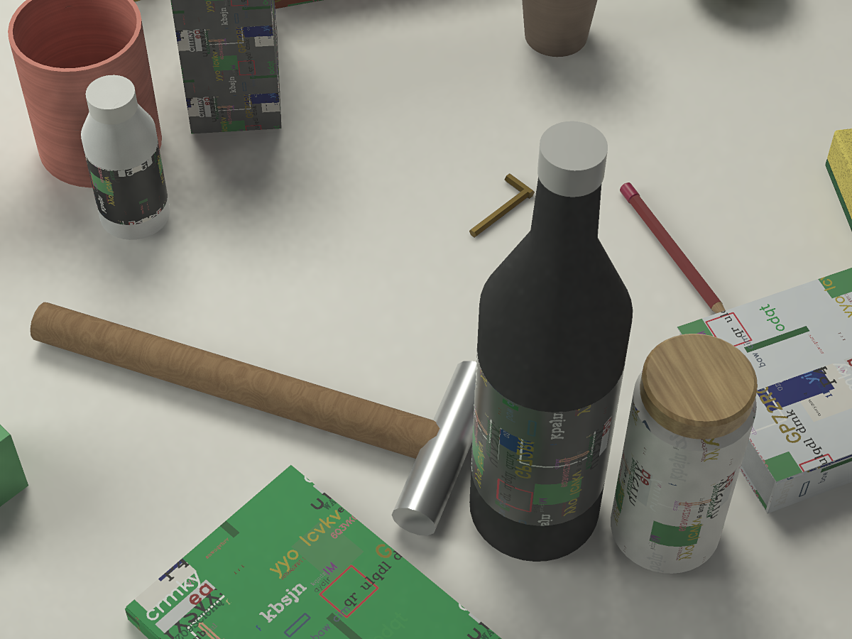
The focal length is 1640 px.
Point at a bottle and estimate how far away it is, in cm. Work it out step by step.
Location: (123, 160)
Endpoints: (87, 164), (159, 150)
Size in the image = √((159 − 87)² + (164 − 150)²) = 73 px
Real size ≈ 4.6 cm
Distance = focal length × real size ÷ size in the image = 1640 × 4.6 ÷ 73 = 103.3 cm
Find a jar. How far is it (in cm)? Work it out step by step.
Location: (683, 451)
Endpoints: (624, 442), (741, 464)
Size in the image = √((741 − 624)² + (464 − 442)²) = 119 px
Real size ≈ 6.2 cm
Distance = focal length × real size ÷ size in the image = 1640 × 6.2 ÷ 119 = 85.4 cm
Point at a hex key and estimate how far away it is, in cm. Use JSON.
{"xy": [505, 206], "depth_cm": 109.1}
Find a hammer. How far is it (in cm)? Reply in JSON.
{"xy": [292, 402], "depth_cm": 97.2}
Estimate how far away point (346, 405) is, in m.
0.968
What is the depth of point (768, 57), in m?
1.189
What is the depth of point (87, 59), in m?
1.124
